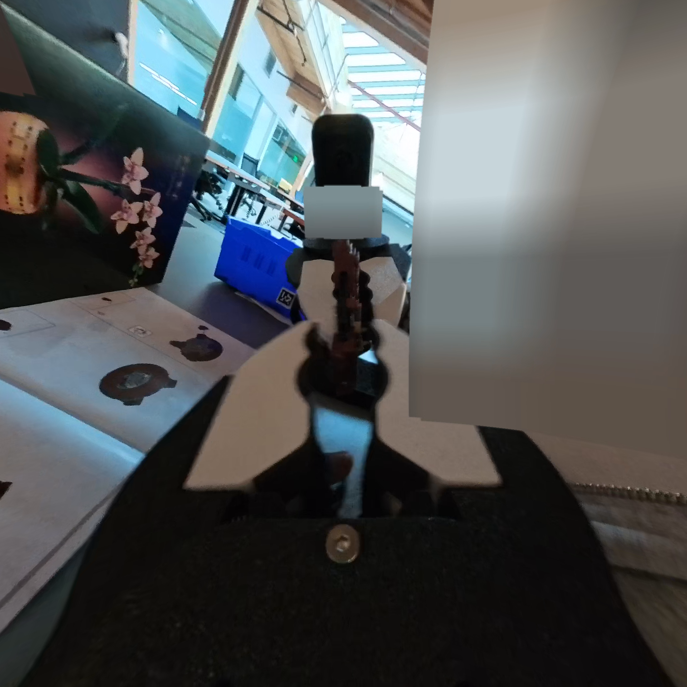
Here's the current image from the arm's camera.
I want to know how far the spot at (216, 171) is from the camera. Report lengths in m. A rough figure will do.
~3.03 metres.

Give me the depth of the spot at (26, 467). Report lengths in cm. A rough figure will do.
~15 centimetres.

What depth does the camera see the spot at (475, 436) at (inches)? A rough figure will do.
~3 inches.

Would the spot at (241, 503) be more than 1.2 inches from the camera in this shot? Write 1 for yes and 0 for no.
1

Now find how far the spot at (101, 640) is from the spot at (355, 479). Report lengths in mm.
~247 millimetres.

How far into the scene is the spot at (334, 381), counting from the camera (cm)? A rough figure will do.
~14 centimetres.

